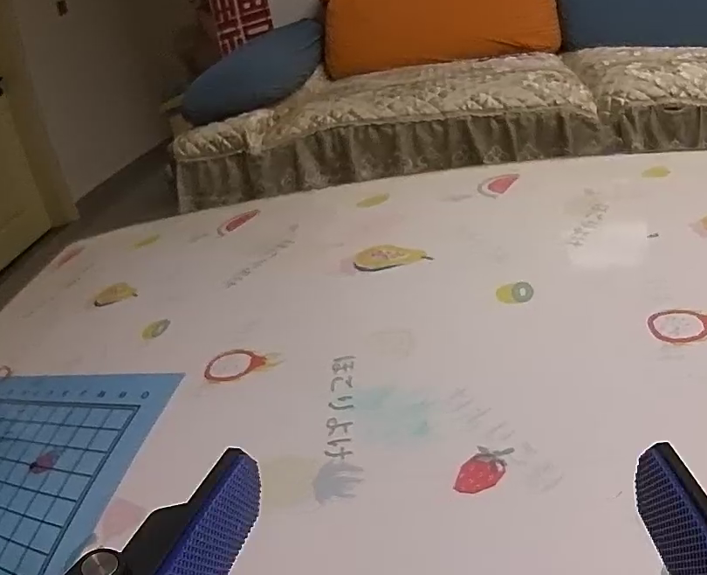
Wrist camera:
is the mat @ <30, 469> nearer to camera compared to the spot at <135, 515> Nope.
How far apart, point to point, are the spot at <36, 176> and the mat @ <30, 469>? ~296.8 cm.
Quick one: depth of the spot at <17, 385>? ~41.3 cm.
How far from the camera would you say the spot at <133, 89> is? ~325.3 cm.
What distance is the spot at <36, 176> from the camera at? ~267.1 cm.
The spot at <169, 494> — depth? ~26.6 cm.
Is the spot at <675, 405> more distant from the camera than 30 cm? Nope.
